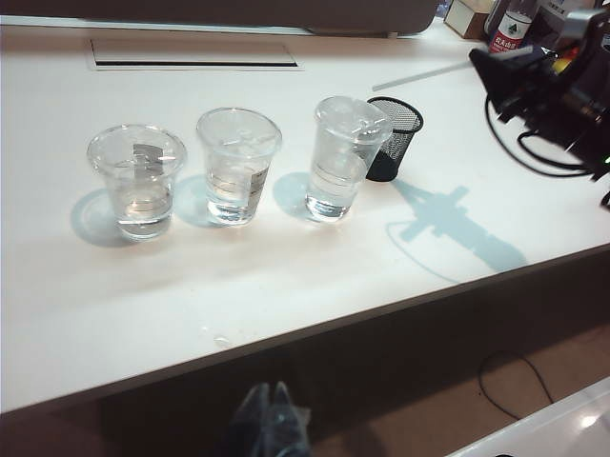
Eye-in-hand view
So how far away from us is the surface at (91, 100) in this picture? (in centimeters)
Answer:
~67.1 centimeters
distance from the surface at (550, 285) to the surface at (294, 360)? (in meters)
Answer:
~1.082 meters
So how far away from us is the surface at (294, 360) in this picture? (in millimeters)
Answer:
~1243 millimeters
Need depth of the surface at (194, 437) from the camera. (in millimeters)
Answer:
~1055 millimeters
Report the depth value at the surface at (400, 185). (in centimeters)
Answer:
~69.6 centimeters
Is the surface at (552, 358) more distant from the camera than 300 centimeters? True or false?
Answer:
False
